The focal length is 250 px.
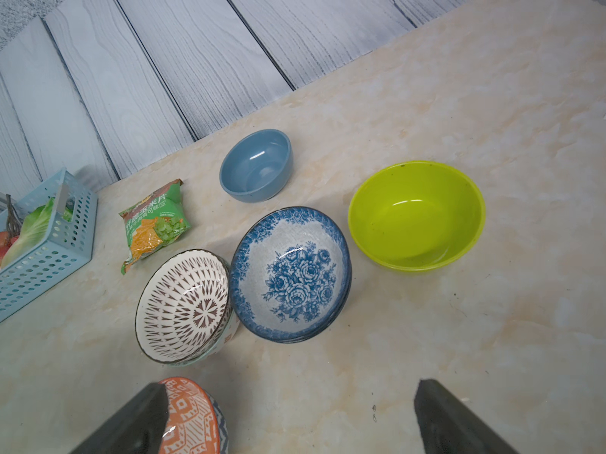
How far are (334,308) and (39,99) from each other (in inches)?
25.03

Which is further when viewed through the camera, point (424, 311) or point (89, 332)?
point (89, 332)

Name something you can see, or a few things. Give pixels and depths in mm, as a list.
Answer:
- blue-floral bowl (291,275): 266 mm

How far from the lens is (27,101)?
0.449 m

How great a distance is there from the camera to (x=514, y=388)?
19.7 cm

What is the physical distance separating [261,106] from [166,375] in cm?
45.9

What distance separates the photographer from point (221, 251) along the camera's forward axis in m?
0.356

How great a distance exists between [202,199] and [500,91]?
43.6cm

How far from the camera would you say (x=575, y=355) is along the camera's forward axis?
0.197 metres

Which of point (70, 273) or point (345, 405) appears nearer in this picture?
point (345, 405)

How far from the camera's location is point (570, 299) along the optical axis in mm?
214

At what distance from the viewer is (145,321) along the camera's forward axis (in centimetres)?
25.5

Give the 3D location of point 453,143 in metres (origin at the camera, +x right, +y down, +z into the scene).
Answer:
(0.177, -0.092, 0.318)

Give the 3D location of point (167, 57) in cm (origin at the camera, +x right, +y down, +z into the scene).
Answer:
(-23.6, -27.3, 43.7)

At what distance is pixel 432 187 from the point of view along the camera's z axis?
10.57 inches

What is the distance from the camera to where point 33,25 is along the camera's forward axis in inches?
15.31

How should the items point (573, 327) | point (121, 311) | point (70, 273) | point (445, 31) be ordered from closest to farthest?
point (573, 327) → point (121, 311) → point (445, 31) → point (70, 273)

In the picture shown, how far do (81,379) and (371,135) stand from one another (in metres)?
0.518
